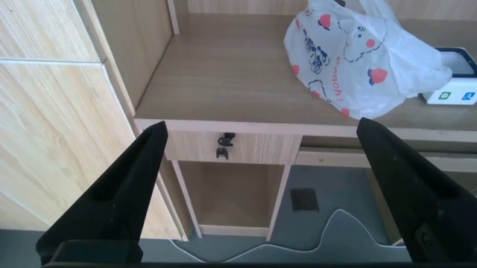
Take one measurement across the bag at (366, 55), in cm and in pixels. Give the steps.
True size: about 16.1 cm
Edges: (328, 102), (396, 20)
Size in the image = sqrt((396 - 328)^2 + (102 - 20)^2) = 107 px
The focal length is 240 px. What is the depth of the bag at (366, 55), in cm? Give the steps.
Depth = focal length * true size / size in the image = 240 * 16.1 / 107 = 36.1 cm
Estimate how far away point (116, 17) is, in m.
0.389
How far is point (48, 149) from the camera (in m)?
0.534
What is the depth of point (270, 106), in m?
0.481
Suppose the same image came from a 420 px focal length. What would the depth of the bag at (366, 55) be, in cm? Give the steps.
Depth = focal length * true size / size in the image = 420 * 16.1 / 107 = 63.2 cm
